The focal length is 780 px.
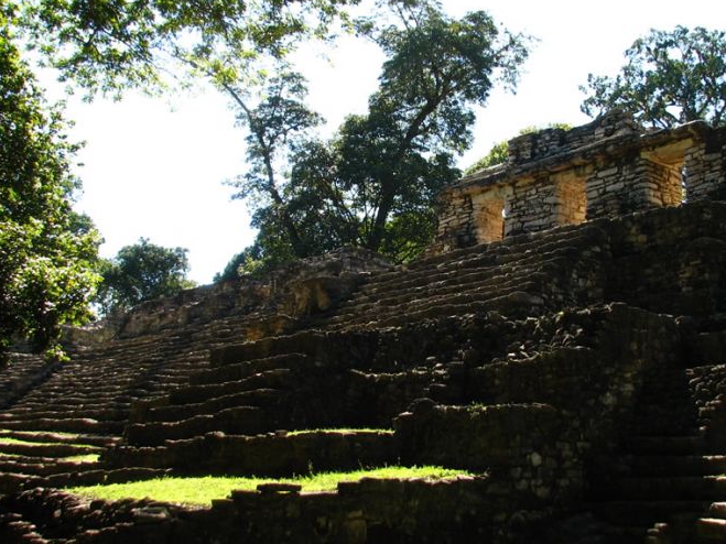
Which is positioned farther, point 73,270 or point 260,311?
point 260,311

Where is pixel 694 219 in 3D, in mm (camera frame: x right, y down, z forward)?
(4398, -695, 10216)

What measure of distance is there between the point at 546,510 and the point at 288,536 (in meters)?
2.37

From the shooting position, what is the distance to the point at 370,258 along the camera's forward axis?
1948 centimetres

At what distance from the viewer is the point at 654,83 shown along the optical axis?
29.5m

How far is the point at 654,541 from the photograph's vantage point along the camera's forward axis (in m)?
6.08

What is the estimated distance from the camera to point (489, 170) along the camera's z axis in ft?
57.8

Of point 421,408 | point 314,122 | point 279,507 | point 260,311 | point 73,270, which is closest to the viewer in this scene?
point 279,507

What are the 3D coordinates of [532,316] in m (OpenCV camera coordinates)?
(2.21, 0.58, 10.09)

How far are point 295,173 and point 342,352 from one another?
19277 mm

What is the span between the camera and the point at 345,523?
21.5ft

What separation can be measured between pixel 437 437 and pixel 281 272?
13.7 m

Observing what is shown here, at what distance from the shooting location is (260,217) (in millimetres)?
30039

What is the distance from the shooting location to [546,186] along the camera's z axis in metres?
15.8

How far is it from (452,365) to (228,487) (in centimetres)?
282

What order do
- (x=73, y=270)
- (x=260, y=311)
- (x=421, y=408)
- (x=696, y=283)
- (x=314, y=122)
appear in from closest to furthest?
(x=421, y=408), (x=696, y=283), (x=73, y=270), (x=260, y=311), (x=314, y=122)

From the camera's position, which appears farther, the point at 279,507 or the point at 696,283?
the point at 696,283

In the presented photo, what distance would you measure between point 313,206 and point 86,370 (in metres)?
11.1

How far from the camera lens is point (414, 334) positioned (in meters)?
9.95

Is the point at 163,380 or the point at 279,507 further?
the point at 163,380

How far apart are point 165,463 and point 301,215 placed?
66.3ft

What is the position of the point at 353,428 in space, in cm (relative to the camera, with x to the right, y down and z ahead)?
(-11, 177, 881)

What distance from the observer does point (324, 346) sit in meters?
10.2
